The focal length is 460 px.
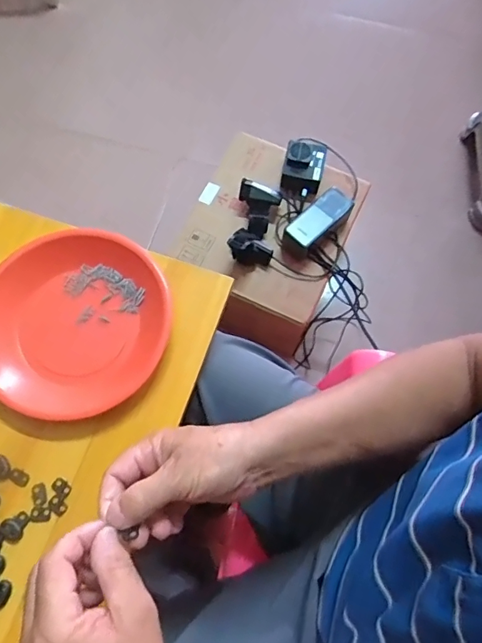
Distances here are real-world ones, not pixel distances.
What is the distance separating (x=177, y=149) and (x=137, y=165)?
15.7 centimetres

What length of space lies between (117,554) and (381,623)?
0.195m

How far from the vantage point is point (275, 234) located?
0.825m

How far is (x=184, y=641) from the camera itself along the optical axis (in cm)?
47.9

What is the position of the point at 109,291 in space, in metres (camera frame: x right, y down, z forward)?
(-0.142, -0.033, 0.498)

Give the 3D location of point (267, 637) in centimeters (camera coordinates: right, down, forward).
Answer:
(2.7, 31.2, 47.6)

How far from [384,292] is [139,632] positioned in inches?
31.62

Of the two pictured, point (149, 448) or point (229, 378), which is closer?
point (149, 448)

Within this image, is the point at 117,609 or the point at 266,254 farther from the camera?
the point at 266,254

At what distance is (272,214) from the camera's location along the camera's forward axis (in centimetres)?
83.1

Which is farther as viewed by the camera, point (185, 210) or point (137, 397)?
point (185, 210)

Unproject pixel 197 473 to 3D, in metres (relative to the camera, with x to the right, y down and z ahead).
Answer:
(-0.032, 0.112, 0.349)

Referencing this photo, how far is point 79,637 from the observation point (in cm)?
28.1

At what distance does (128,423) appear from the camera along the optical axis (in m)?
0.467

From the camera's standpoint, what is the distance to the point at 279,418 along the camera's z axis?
0.375 m

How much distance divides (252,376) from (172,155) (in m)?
0.846

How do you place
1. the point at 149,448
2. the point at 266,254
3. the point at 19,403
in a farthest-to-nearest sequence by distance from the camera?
the point at 266,254 > the point at 19,403 > the point at 149,448

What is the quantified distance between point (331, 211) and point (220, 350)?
1.226 ft

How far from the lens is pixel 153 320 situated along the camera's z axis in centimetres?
48.7

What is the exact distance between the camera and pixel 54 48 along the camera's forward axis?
1.327 metres

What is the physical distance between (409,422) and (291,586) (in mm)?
230

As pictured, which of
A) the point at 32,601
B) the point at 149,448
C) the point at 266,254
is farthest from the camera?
the point at 266,254

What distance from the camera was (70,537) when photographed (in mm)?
322
